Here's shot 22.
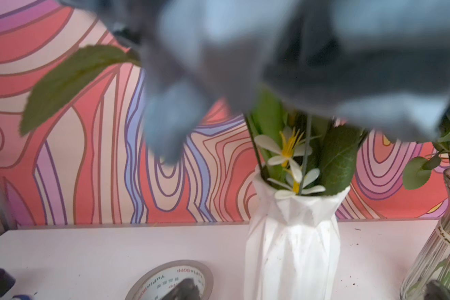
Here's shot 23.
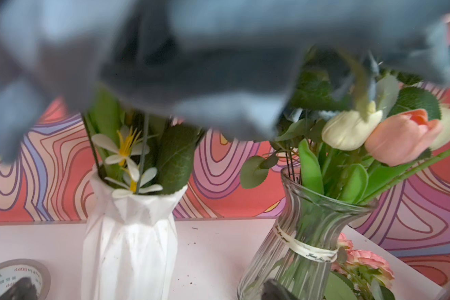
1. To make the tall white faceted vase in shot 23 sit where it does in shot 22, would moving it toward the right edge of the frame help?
yes
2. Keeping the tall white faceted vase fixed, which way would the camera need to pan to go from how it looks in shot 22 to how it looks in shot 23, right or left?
right
